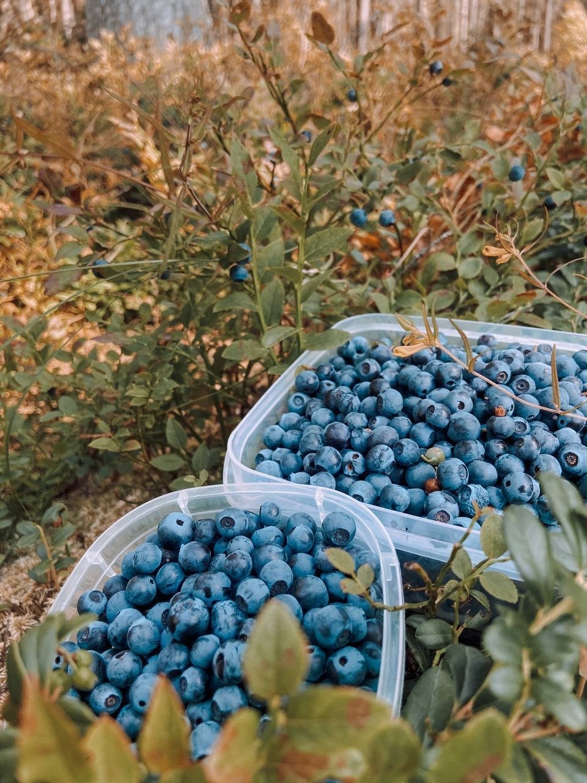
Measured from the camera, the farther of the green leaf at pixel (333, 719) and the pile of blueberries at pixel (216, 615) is the pile of blueberries.
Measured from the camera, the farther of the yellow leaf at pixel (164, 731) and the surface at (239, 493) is the surface at (239, 493).
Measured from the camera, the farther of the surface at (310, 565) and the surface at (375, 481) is the surface at (375, 481).
